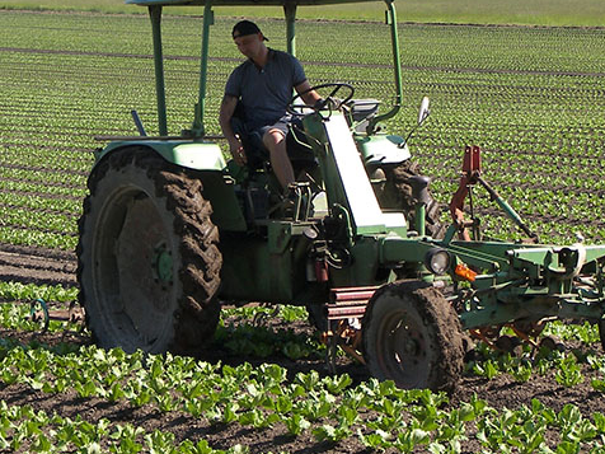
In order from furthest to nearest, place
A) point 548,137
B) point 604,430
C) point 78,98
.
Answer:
1. point 78,98
2. point 548,137
3. point 604,430

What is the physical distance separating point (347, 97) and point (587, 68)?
123ft

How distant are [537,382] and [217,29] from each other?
5388cm

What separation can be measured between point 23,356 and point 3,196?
12.4 metres

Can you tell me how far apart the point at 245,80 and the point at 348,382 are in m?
2.36

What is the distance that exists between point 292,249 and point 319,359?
969mm

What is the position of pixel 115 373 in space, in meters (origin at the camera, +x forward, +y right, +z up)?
(9.72, -1.28, -1.00)

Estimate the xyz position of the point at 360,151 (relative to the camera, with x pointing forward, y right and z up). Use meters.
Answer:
(10.27, 0.41, 0.54)

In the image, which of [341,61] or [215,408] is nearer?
[215,408]

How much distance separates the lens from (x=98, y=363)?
9956 millimetres

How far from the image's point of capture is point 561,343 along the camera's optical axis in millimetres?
9995

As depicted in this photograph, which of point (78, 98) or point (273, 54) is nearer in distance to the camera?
point (273, 54)

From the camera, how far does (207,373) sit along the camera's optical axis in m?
9.59

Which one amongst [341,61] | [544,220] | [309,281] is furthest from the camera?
[341,61]

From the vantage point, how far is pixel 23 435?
840 cm

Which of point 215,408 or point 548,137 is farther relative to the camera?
point 548,137

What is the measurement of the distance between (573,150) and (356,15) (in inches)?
1679

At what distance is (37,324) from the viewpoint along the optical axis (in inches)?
483

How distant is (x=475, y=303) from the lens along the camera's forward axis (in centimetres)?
913

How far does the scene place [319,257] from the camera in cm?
988

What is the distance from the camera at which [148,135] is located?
11567 millimetres

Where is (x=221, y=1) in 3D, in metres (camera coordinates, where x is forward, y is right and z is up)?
(10.01, -0.57, 1.59)

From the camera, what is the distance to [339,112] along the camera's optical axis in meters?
9.91
